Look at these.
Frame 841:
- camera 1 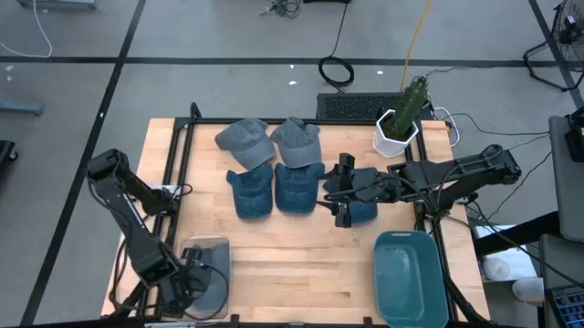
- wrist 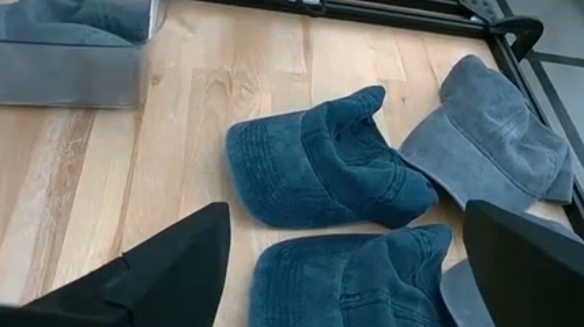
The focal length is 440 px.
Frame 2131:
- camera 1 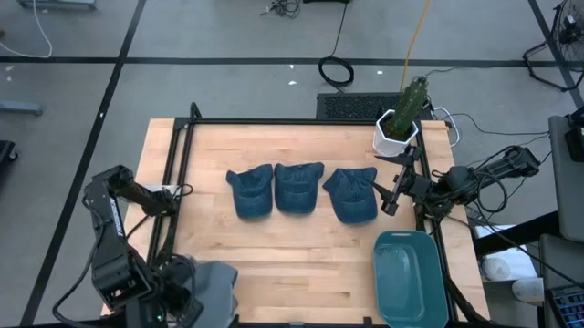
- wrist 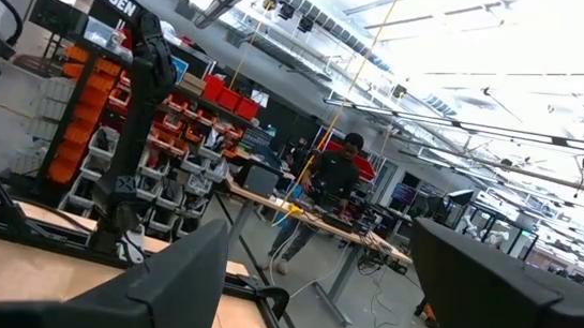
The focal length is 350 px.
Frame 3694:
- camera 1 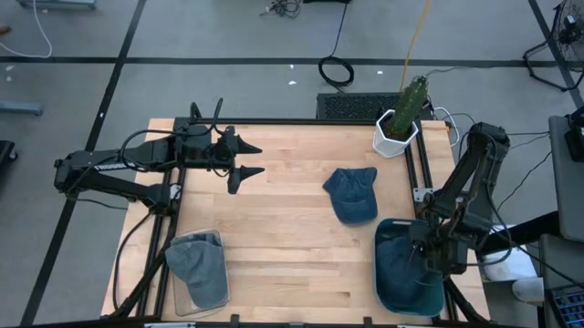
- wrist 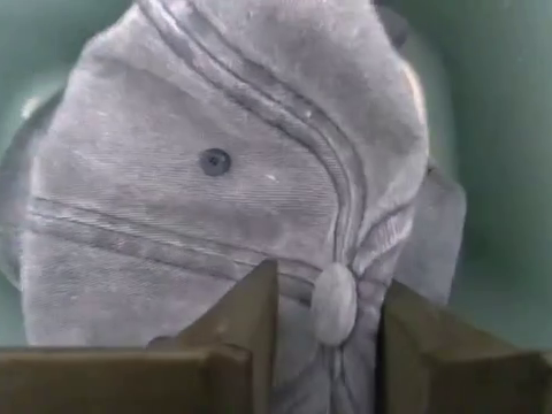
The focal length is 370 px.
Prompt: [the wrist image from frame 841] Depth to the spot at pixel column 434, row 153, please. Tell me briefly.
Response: Its depth is about 47.4 cm.

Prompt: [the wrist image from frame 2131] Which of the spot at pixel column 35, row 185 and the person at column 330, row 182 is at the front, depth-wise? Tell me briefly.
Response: The spot at pixel column 35, row 185 is nearer the lens.

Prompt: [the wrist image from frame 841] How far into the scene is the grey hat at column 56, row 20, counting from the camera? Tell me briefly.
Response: Maybe 43.1 cm.

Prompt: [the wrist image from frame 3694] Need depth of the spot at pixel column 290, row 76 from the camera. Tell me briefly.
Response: Roughly 11.1 cm.

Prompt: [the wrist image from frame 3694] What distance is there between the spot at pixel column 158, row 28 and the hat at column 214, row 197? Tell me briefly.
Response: I'd say 5.7 cm.

